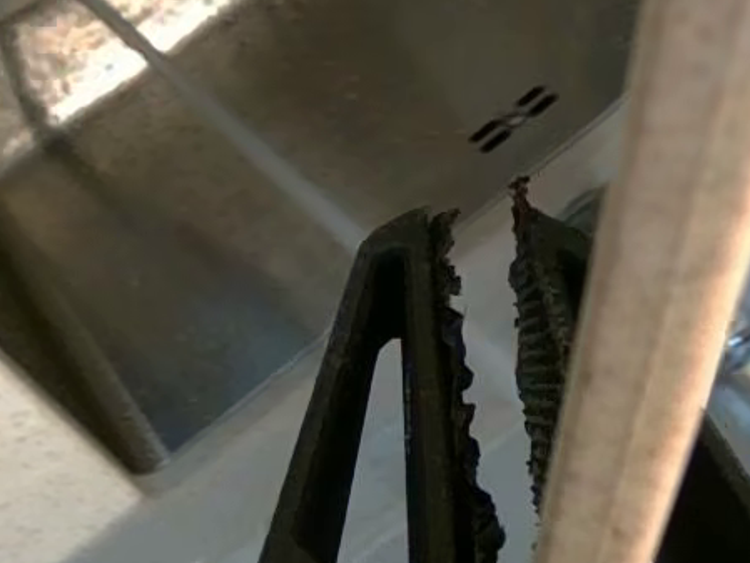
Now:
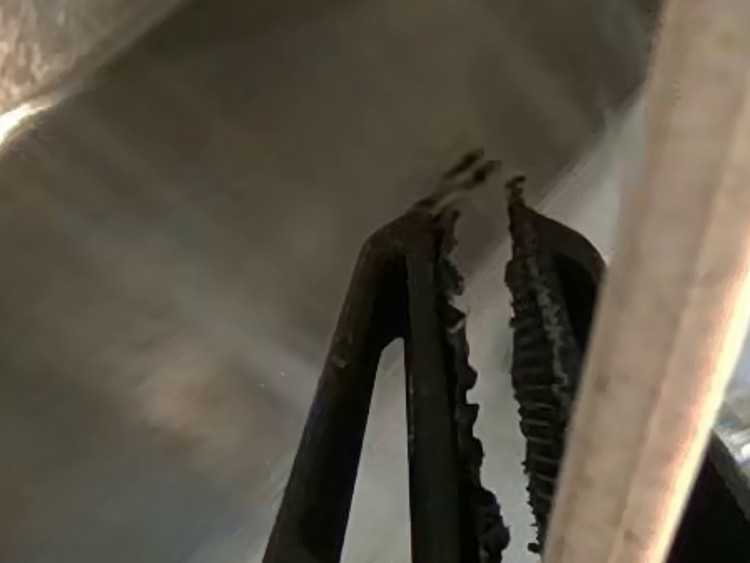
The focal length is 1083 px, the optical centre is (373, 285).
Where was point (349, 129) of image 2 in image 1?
[443, 60]
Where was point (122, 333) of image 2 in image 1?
[247, 201]
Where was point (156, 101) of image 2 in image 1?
[293, 26]
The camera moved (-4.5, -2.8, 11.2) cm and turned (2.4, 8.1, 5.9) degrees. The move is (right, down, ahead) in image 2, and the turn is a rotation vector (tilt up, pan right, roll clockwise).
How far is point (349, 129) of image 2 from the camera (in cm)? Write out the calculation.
Same point in image 1: (443, 60)
Lens distortion: small
Corrected for the turn = (443, 60) rotated by (-2.4, -8.1, -5.9) degrees = (269, 108)
Parallax in x = 269 - 349 = -80 px
Pixels from centre = 269 - 373 = -104 px
Depth = (focal length * move right - pixels from centre * move ahead) / parallax = (1083 * (-4.5) - (-104) * 11.2) / (-80) = (-4873.5 - (-1164.8)) / (-80) = -3708.7 / (-80) = 46.4 cm
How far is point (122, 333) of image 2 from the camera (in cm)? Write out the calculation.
Same point in image 1: (247, 201)
Lens distortion: small
Corrected for the turn = (247, 201) rotated by (-2.4, -8.1, -5.9) degrees = (83, 267)
Parallax in y = 267 - 333 = -66 px
Pixels from centre = 267 - 285 = -18 px
Depth = (focal length * move down - pixels from centre * move ahead) / parallax = (1083 * (-2.8) - (-18) * 11.2) / (-66) = (-3032.4 - (-201.6)) / (-66) = -2830.8 / (-66) = 42.9 cm
